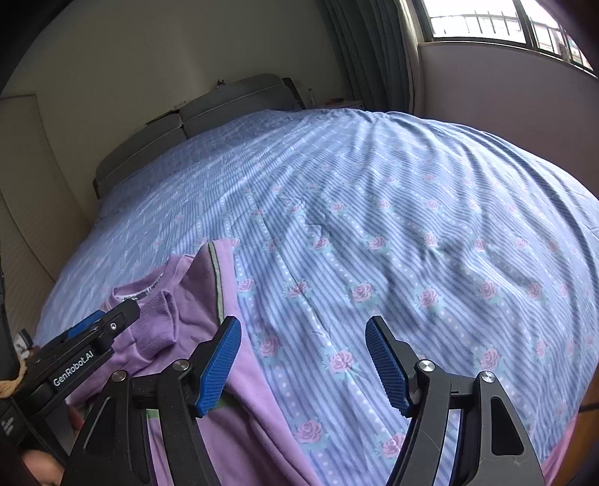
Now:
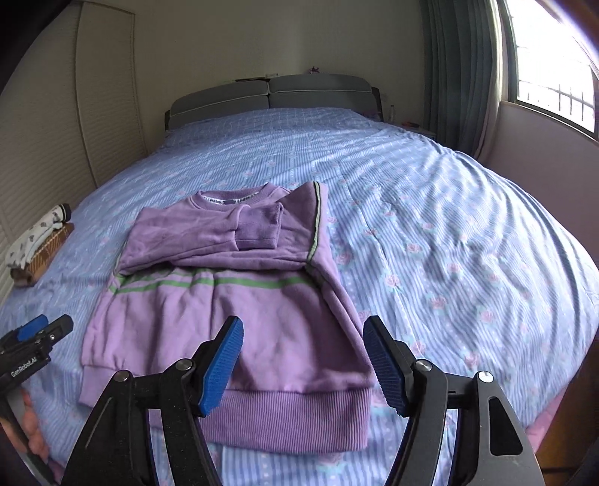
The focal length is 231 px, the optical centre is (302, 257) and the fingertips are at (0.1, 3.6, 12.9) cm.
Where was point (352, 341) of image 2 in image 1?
[293, 484]
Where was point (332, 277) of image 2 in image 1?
[250, 401]
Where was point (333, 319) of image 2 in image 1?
[269, 458]
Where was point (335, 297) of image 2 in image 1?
[261, 430]
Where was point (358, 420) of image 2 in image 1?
out of view
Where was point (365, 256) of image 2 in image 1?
[295, 335]
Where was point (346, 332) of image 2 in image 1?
[286, 475]
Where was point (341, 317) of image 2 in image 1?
[275, 457]
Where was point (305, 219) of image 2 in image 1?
[209, 304]
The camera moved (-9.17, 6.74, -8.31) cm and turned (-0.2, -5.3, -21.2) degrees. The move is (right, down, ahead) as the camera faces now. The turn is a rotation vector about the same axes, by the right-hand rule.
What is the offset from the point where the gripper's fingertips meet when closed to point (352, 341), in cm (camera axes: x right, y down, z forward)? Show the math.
In image 1: (293, 484)
Lens distortion: too large to triangulate
Estimated depth ≈ 18.2 cm
Right of the camera ≈ 4.1 cm
Down from the camera ≈ 7.1 cm
Offset = (right, down, depth) − fingertips = (4.1, 7.1, 18.2) − (0.1, 3.6, 12.9) = (4.0, 3.5, 5.3) cm
Is that point where the fingertips would close? no
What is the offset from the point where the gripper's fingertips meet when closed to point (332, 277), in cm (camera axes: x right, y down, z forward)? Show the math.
In image 1: (250, 401)
Lens distortion: too large to triangulate
Estimated depth ≈ 23.0 cm
Right of the camera = (x − centre x) × depth ÷ focal length = (332 − 302) × 23.0 ÷ 231 = 3.0 cm
Down from the camera = (y − centre y) × depth ÷ focal length = (277 − 257) × 23.0 ÷ 231 = 2.0 cm
Offset = (right, down, depth) − fingertips = (3.0, 2.0, 23.0) − (0.1, 3.6, 12.9) = (2.9, -1.6, 10.1) cm
Is that point where the fingertips would close? no
